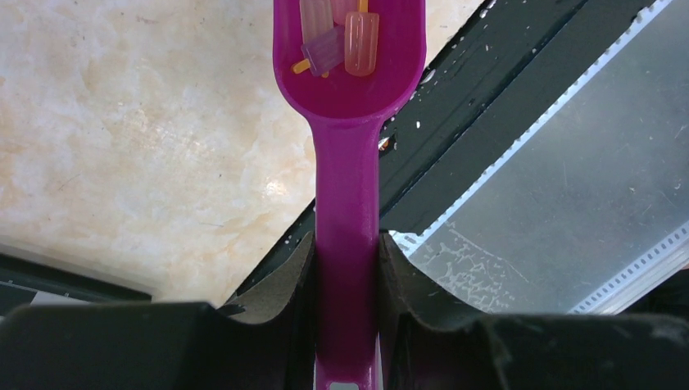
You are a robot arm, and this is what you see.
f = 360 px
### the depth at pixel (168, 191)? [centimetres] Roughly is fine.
28cm

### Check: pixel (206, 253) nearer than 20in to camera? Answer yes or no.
Yes

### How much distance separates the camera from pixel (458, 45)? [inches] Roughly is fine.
11in

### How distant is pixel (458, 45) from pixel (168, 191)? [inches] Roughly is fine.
10in

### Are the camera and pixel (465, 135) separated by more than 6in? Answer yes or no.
Yes

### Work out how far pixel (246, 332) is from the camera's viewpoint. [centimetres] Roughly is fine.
4cm

